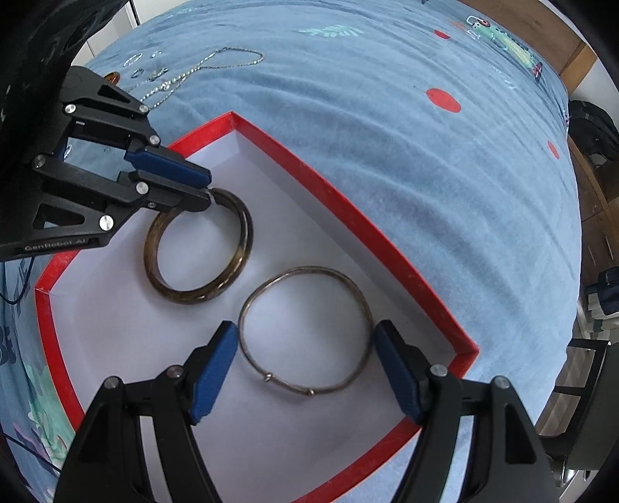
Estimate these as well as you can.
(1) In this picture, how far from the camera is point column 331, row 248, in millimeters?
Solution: I'd estimate 136 mm.
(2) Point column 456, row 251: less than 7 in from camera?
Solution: Yes
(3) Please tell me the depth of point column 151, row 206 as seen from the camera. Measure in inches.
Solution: It's roughly 4.1 in from the lens.
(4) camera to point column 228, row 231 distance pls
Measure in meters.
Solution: Somewhere near 0.137 m.
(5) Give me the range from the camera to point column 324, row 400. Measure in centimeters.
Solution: 11.1 cm, roughly.
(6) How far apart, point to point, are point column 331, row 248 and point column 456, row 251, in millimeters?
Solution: They're about 84 mm apart.
